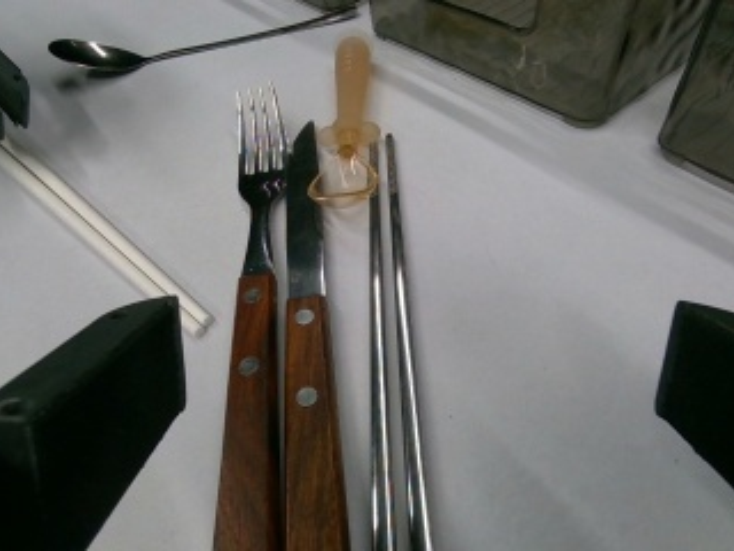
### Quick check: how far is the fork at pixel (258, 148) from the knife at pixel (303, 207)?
Around 0.057 m.

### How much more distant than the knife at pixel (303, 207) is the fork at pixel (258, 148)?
By about 0.039 m.

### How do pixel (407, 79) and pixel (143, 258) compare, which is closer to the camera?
Pixel (143, 258) sits closer.

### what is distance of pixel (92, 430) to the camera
Depth: 0.063 m.

